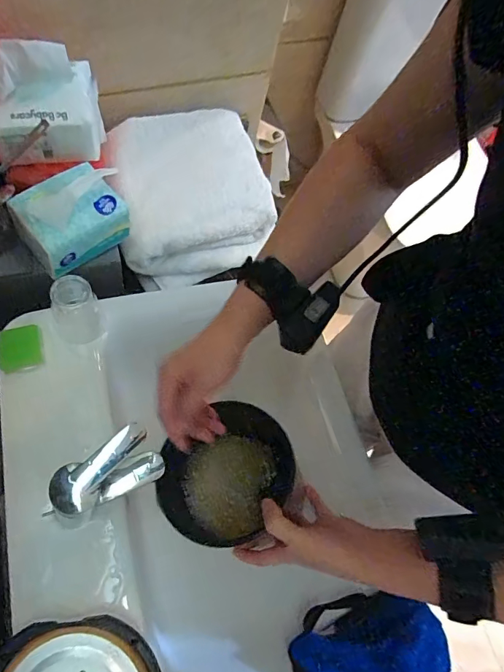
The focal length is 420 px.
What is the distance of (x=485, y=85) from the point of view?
14.50 inches

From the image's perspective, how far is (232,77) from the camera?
70.8 cm

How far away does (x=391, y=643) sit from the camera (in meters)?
0.450

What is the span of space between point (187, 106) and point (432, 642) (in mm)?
788

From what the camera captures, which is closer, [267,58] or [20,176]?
[20,176]

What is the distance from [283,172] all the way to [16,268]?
619 mm

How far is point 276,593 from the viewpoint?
48.1 cm

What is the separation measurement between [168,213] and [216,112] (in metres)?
0.209

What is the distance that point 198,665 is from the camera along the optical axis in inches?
16.80

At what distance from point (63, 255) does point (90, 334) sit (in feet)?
0.344

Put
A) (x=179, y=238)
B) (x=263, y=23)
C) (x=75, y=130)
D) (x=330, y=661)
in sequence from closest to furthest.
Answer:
(x=330, y=661), (x=75, y=130), (x=179, y=238), (x=263, y=23)

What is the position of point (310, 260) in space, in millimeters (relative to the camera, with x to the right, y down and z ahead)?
(46, -72, 440)

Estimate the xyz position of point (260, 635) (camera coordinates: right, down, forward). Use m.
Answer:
(0.001, 0.340, 0.454)

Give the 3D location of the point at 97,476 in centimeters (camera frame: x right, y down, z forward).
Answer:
(-14.8, 13.1, 35.5)

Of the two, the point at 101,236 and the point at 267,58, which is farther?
the point at 267,58

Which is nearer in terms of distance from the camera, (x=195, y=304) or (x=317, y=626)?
(x=317, y=626)

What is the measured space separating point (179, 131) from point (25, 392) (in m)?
0.471

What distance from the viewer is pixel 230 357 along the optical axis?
38.6cm

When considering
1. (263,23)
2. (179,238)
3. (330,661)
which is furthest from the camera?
(263,23)

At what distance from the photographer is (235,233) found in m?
0.671

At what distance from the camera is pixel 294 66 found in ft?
4.278

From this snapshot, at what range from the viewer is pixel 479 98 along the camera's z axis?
375 millimetres

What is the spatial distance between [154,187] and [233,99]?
8.61 inches
